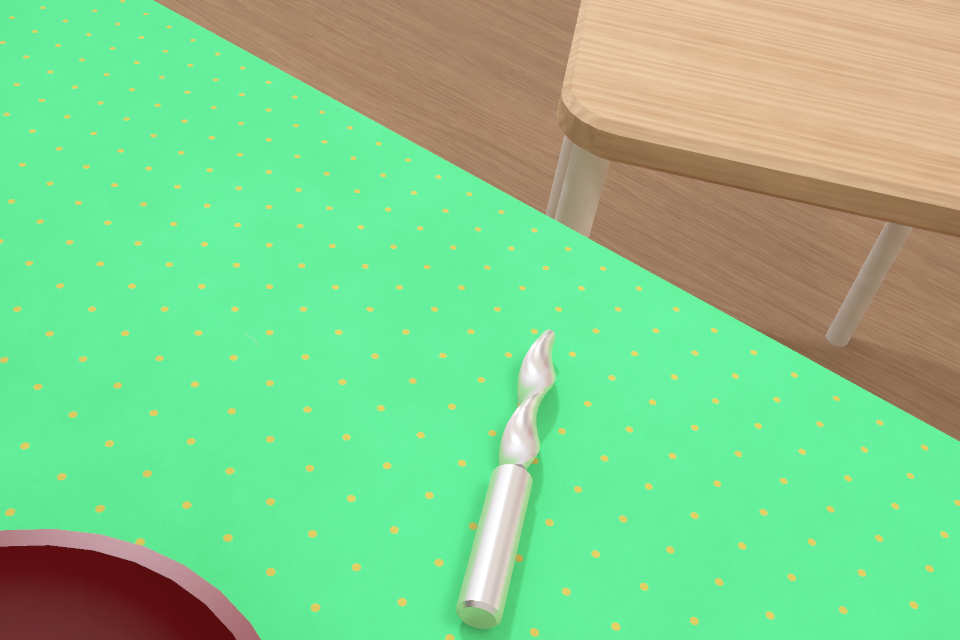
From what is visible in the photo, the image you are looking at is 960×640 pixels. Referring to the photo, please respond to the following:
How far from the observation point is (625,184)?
1.42m

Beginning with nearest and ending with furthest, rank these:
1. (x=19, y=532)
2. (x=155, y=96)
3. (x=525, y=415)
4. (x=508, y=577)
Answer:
1. (x=19, y=532)
2. (x=508, y=577)
3. (x=525, y=415)
4. (x=155, y=96)

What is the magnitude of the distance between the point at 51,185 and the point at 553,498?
0.15 metres

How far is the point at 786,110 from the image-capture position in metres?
0.69

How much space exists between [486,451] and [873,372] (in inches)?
43.58

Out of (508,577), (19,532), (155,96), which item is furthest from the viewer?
(155,96)

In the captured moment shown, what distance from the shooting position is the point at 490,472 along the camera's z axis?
204 millimetres

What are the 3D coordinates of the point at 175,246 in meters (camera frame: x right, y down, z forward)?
(-0.075, -0.018, 0.240)

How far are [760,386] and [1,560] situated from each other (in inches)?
6.49

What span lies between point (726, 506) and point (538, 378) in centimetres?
4.8

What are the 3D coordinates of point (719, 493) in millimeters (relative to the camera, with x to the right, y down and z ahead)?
(51, 37, 209)

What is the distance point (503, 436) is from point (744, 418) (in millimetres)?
60

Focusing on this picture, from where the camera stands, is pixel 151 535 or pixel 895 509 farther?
pixel 895 509

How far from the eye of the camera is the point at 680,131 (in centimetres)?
65.1

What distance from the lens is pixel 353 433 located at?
0.21 m

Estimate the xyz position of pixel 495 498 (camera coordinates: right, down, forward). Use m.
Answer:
(0.003, 0.034, 0.190)

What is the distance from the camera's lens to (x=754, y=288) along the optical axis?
1.29m

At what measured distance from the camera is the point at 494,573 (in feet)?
0.58

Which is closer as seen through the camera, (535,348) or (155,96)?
(535,348)

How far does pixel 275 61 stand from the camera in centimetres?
153.0

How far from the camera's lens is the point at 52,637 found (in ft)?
0.51

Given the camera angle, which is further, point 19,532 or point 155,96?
point 155,96
